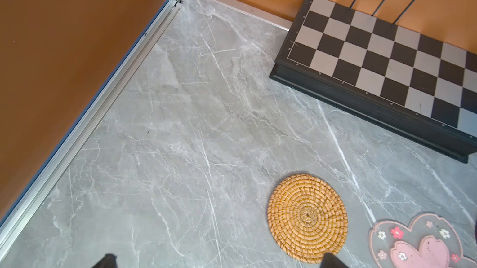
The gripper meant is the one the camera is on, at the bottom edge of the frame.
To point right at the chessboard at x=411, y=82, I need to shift 29.1 cm right and 2.9 cm up.
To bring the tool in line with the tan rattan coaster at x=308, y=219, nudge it right.
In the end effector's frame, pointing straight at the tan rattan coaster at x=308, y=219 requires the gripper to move down.
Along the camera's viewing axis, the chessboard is 31.1 cm out.
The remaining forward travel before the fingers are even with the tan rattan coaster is 14.8 cm.
